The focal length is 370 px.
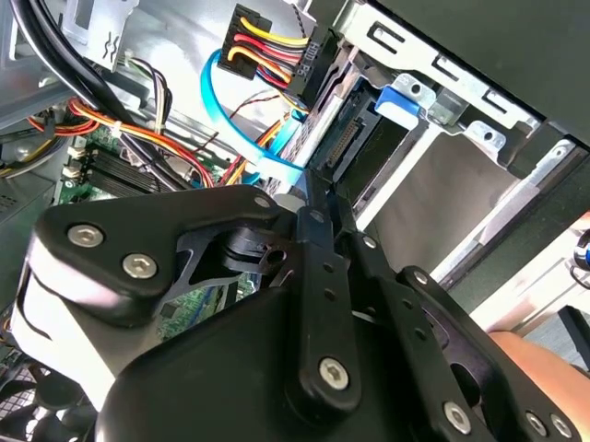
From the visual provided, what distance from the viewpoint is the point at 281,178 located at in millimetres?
157

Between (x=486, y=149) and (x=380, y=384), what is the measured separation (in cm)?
11.3

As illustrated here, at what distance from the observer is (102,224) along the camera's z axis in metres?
0.076

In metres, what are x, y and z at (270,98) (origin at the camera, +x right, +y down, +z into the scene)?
(-0.019, -0.095, 0.289)

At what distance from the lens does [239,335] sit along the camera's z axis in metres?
0.072

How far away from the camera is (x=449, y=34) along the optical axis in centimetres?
11.0

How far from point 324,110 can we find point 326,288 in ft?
0.298

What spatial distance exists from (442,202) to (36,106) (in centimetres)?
25.4

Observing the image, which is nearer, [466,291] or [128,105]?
[466,291]

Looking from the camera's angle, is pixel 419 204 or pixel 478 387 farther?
pixel 419 204

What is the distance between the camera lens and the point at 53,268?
0.218 ft

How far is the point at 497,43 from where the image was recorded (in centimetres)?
11.1

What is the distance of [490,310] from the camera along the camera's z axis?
0.406 metres

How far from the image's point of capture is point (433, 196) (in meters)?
0.237

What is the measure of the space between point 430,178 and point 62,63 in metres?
0.224

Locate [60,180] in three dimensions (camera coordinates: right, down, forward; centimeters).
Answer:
(-21.3, -3.5, 32.8)

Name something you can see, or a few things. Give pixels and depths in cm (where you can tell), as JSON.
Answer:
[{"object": "disk", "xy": [355, 138], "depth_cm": 15.1}, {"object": "metal drive cage", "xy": [488, 136], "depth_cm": 14.2}, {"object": "multicoloured power plug", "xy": [268, 47]}, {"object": "light-blue data cable", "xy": [231, 129]}]

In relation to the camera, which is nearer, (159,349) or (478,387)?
(159,349)
